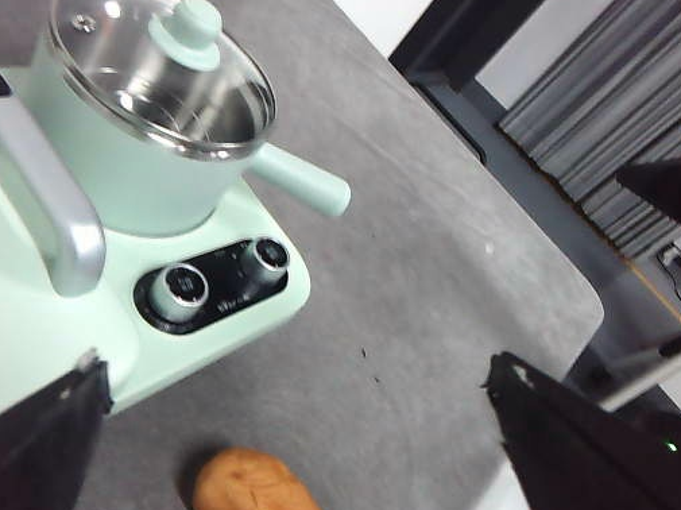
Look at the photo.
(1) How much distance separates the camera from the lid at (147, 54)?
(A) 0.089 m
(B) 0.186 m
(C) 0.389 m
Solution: C
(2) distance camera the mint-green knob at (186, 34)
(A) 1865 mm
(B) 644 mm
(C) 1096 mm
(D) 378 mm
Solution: D
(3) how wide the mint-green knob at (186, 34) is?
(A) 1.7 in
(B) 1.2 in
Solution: A
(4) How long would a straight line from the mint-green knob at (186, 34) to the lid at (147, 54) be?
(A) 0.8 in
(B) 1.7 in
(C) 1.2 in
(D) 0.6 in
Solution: C
